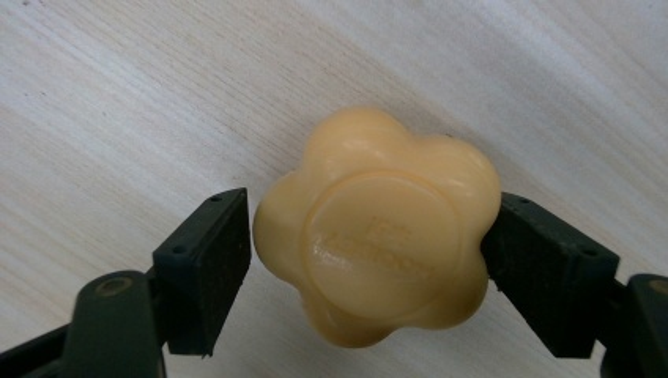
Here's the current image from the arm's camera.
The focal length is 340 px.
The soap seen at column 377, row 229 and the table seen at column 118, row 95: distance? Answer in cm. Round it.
About 10 cm, straight-line.
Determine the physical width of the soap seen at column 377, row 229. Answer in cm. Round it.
Something like 6 cm.
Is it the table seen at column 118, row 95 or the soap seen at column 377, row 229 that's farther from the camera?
That's the table.
